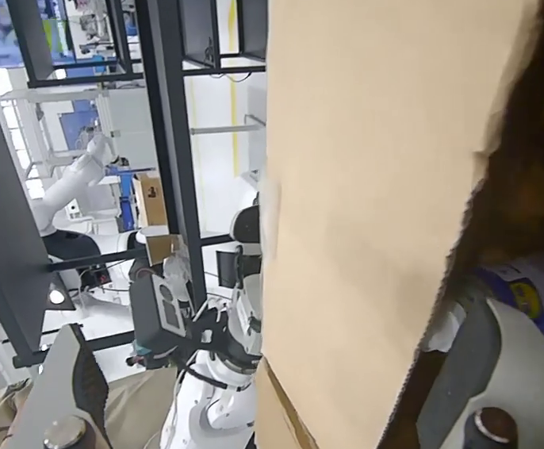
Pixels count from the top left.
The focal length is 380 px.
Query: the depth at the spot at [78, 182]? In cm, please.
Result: 148.8
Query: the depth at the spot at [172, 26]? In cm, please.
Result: 53.0
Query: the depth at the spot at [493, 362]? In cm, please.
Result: 7.6
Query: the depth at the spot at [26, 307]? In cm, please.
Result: 67.1
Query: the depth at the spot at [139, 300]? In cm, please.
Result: 33.5
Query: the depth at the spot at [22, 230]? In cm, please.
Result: 75.3
